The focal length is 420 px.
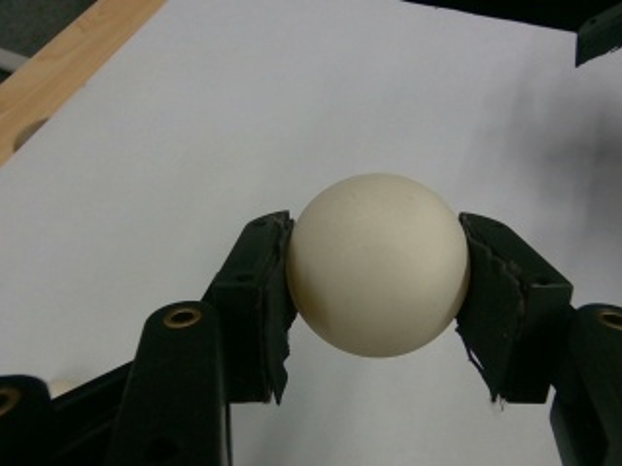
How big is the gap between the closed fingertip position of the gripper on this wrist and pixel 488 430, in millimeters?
150

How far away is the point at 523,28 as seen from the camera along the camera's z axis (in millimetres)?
369

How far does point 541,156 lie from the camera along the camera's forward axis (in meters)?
0.29

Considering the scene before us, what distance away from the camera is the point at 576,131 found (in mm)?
304

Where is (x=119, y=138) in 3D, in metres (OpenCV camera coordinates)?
(-0.145, -0.072, 0.328)

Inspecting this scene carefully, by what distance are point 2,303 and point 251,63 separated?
0.25 metres

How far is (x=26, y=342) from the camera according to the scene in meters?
0.25

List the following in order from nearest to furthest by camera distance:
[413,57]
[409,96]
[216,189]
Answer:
[216,189]
[409,96]
[413,57]

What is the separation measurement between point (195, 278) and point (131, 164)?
0.11 m

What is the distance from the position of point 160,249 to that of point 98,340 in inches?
2.50

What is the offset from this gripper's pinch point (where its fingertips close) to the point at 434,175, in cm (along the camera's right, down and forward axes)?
(7.0, -4.8, 17.8)

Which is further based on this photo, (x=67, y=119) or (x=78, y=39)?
(x=78, y=39)

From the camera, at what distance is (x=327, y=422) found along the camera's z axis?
21.4 cm

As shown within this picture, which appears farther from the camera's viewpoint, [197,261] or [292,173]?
[292,173]

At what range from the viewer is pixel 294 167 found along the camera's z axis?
0.990ft

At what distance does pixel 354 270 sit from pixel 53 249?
270 millimetres

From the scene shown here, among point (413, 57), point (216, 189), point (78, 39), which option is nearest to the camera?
point (216, 189)

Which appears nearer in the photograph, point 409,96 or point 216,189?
point 216,189

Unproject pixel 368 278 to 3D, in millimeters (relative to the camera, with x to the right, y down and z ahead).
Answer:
(10, 8, 72)

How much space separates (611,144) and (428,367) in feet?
0.72

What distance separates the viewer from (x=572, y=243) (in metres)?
0.26

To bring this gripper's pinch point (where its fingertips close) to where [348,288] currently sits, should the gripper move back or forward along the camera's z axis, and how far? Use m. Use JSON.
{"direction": "back", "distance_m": 0.040}

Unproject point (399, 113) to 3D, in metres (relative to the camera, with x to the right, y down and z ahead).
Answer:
(0.069, -0.093, 0.324)

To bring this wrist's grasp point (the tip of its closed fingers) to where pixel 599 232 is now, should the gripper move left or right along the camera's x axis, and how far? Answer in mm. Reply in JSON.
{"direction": "right", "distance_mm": 169}

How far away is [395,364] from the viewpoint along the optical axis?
22.6 centimetres

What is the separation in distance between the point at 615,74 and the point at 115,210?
40.2cm

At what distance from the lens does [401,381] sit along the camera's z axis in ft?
0.72
